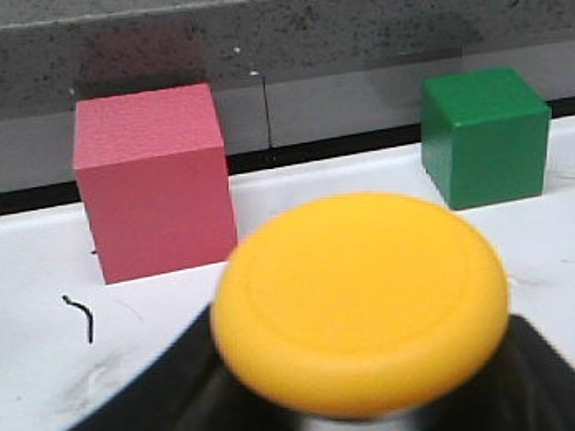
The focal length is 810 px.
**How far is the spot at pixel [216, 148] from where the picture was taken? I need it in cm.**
Its depth is about 33.9 cm.

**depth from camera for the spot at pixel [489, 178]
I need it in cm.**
Close to 38.0 cm.

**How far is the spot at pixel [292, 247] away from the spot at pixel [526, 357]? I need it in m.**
Looks like 0.033 m.

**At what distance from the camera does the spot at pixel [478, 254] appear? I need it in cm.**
10.5 cm from the camera.

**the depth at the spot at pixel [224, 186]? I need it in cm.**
35.1 cm from the camera.

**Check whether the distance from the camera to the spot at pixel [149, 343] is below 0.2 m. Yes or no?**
no

